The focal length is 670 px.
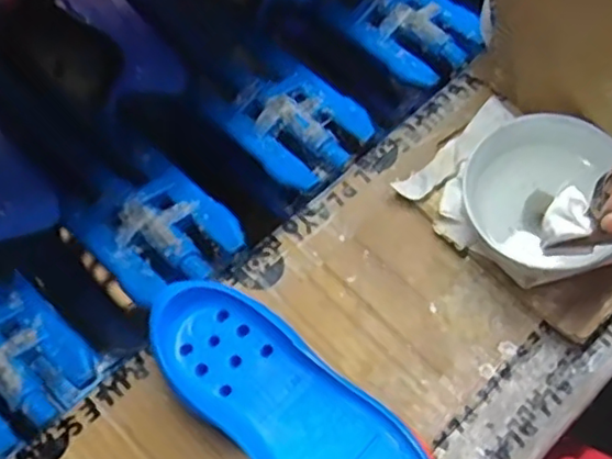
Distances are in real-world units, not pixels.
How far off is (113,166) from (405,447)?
0.331 m

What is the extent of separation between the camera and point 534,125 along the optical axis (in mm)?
430

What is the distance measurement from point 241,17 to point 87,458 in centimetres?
35.1

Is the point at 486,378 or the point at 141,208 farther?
the point at 141,208

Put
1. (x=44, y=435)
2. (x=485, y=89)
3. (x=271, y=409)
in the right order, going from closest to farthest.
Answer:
(x=271, y=409) < (x=44, y=435) < (x=485, y=89)

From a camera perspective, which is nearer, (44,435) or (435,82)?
(44,435)

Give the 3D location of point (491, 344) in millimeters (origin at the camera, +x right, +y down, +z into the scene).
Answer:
(122, 75, 424)

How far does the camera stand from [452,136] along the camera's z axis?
1.623 feet

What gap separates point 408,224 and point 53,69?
0.300 metres

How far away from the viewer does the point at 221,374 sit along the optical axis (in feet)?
1.373

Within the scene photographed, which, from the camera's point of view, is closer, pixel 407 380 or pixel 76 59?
pixel 407 380

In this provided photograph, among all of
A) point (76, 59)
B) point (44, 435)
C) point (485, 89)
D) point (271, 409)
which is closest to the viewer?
point (271, 409)

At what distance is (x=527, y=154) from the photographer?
434 millimetres

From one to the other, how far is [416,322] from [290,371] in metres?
0.090

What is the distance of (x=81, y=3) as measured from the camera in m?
0.575

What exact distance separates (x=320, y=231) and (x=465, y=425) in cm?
16.7

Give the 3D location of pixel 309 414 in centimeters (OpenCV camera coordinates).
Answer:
(0.3, 11.1, 40.1)

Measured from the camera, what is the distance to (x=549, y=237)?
32.6cm

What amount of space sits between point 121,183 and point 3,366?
159 mm

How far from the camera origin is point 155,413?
0.438 metres

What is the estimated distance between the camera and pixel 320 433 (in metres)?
0.397

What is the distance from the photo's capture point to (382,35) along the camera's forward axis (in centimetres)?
60.4

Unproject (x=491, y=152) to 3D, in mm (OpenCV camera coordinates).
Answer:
(121, -51, 430)
